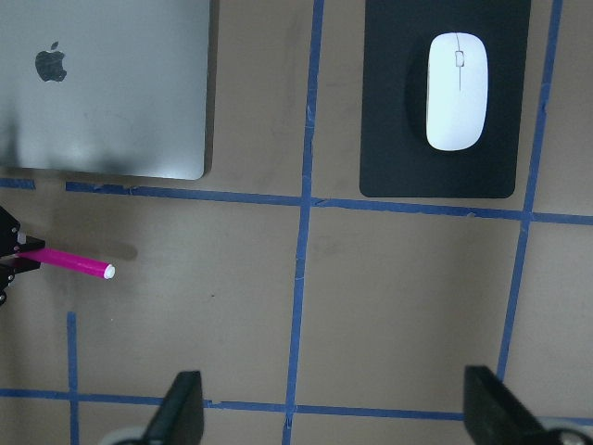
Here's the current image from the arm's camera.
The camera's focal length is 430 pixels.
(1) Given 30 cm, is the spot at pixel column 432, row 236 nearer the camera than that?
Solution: No
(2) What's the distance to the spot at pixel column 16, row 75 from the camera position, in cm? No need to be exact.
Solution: 42 cm
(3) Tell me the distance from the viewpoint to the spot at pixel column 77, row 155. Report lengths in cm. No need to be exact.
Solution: 43 cm
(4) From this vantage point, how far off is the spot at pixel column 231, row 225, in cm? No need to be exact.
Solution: 45 cm
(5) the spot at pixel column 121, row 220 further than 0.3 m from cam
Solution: Yes
